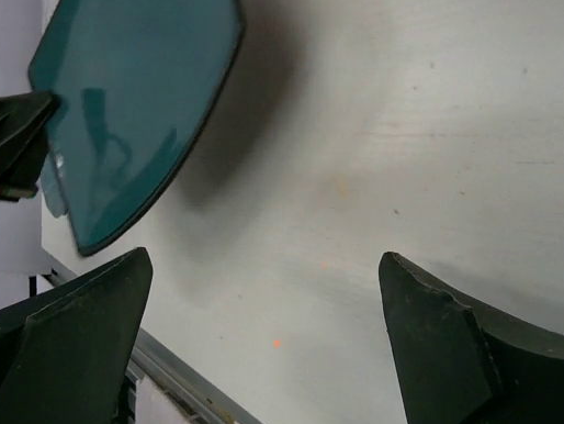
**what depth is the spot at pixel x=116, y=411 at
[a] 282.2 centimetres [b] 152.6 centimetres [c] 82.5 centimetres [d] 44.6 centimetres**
[d] 44.6 centimetres

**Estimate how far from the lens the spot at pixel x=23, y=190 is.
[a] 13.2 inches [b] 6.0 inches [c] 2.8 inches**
[a] 13.2 inches

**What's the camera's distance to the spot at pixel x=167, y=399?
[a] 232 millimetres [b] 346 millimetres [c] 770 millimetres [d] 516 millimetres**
[b] 346 millimetres

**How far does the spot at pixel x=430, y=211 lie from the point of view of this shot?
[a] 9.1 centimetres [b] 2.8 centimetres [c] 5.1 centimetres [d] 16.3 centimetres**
[d] 16.3 centimetres

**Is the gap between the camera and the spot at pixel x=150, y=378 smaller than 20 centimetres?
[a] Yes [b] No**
[b] No

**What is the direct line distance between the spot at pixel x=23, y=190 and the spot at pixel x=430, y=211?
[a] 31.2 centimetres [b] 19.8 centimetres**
[a] 31.2 centimetres

